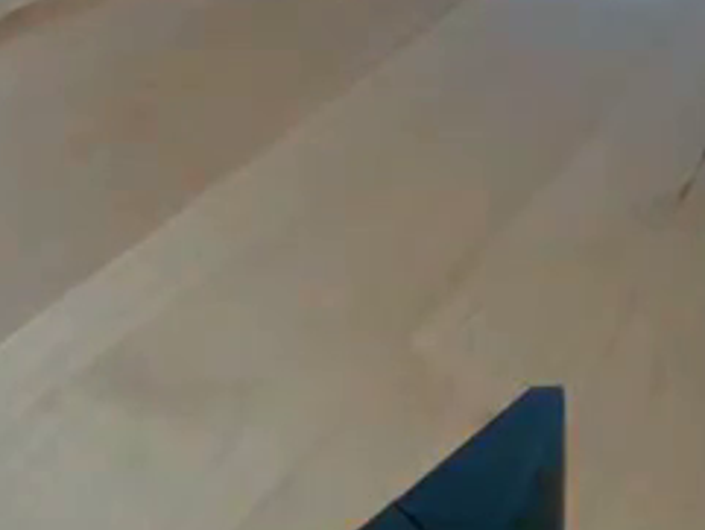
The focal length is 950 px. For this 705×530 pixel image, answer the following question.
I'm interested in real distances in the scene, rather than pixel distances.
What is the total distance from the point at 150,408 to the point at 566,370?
3.06 inches

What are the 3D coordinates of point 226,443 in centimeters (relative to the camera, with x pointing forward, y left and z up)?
(16.3, 1.9, -2.9)

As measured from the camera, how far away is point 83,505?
153 mm

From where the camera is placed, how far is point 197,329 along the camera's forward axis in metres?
0.173

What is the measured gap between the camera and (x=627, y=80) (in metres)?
0.246

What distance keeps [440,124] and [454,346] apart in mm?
58

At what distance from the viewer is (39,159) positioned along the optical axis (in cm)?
18.5

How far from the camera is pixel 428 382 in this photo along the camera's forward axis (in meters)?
0.178

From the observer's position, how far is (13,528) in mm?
149

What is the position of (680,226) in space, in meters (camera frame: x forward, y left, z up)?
(0.220, -0.079, 0.009)

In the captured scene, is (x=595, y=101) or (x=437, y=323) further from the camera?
(x=595, y=101)

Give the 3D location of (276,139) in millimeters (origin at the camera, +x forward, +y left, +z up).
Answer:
(202, 14, 26)

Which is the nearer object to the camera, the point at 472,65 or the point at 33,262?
the point at 33,262

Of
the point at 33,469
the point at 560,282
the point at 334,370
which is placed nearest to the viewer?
the point at 33,469

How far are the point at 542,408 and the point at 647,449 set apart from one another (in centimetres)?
9.5

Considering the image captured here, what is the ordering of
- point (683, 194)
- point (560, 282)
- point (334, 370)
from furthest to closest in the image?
point (683, 194), point (560, 282), point (334, 370)

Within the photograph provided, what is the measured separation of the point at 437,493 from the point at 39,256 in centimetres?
11.4

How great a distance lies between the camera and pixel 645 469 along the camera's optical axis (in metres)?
0.178

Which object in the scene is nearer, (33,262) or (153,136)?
(33,262)

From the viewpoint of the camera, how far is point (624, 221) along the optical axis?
215mm

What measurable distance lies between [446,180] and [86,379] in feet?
0.275

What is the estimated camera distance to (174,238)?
0.182 m
